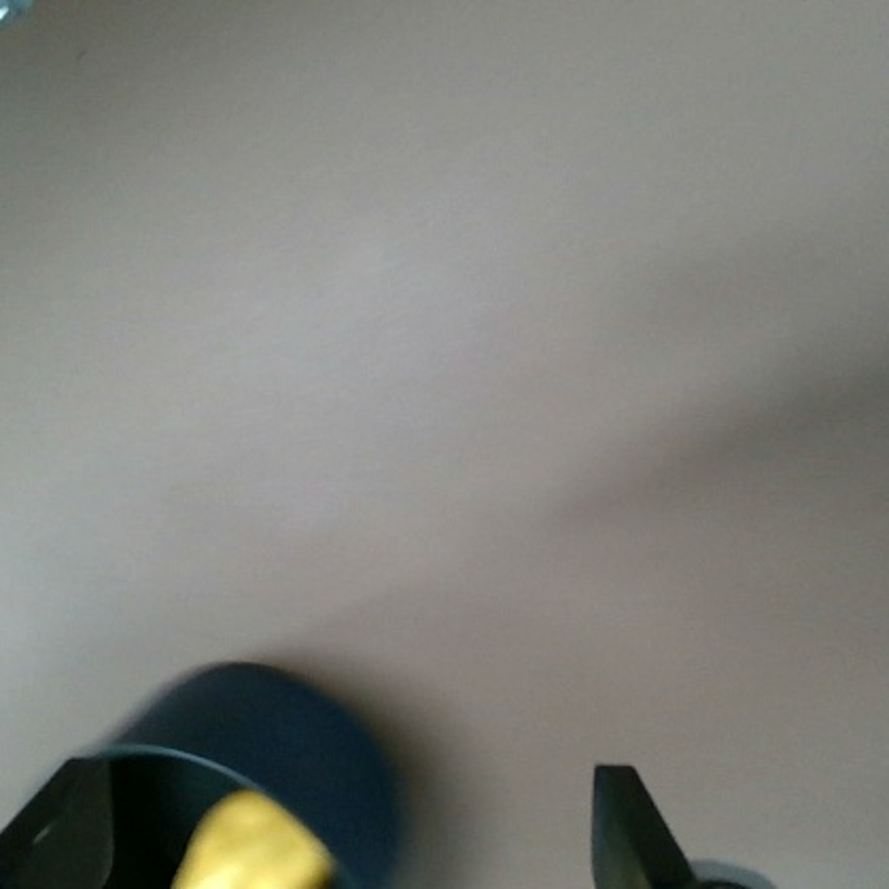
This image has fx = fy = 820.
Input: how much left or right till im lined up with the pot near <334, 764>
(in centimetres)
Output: 2.2 centimetres left
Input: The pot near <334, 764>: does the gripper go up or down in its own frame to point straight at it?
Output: down
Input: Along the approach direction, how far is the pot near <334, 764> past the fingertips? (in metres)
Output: 0.193 metres
